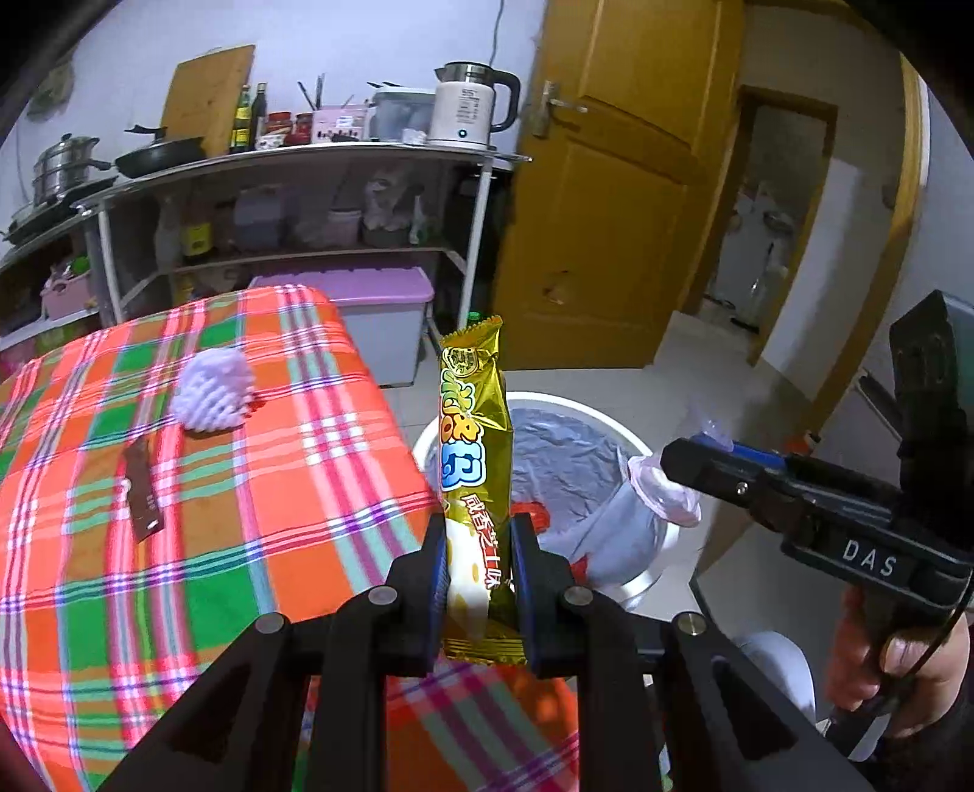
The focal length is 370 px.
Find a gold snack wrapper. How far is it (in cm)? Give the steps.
Pixel: (475, 419)
Opposite edges: (441, 493), (509, 490)
Apparent size = √((509 − 441)² + (493 − 490)²) = 68 px
Real size ≈ 2.2 cm
Depth = focal length × real size / apparent size = 370 × 2.2 / 68 = 12.0 cm
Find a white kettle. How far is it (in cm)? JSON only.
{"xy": [455, 127], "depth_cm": 65.0}
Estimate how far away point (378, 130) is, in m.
0.76
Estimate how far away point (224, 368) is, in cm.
21.3
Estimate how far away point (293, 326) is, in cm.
35.4
